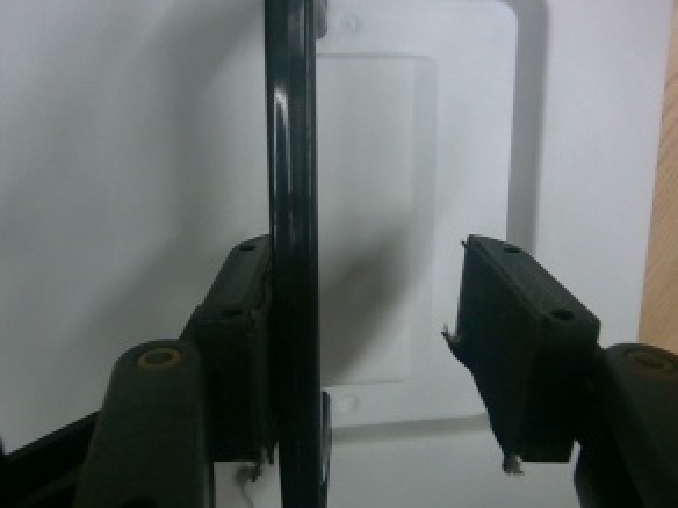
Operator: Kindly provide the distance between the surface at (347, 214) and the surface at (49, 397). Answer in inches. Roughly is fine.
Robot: The surface at (347, 214) and the surface at (49, 397) are 4 in apart.
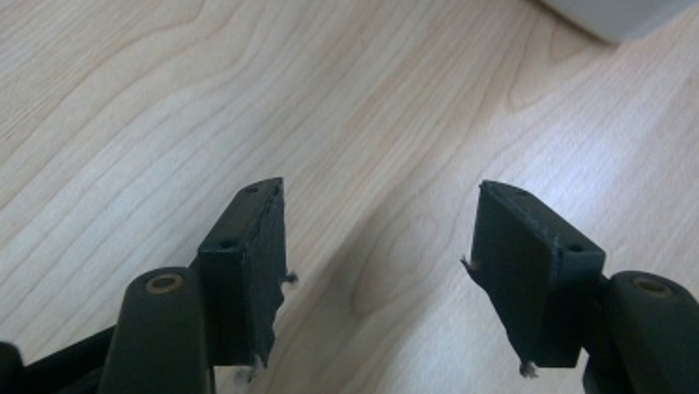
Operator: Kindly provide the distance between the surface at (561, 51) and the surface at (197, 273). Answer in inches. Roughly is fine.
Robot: The surface at (561, 51) and the surface at (197, 273) are 6 in apart.
